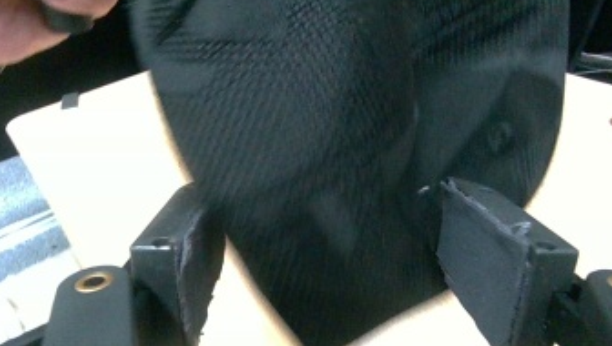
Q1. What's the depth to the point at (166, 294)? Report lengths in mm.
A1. Looks like 69 mm.

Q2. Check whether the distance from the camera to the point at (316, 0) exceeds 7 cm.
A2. yes

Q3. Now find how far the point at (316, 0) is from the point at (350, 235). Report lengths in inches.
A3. It's about 2.5 in.

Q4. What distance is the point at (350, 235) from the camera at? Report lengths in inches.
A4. 4.5 in, roughly.

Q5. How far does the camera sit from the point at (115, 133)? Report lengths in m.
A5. I'd say 0.467 m.

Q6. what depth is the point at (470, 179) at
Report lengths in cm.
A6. I'd estimate 12.7 cm.

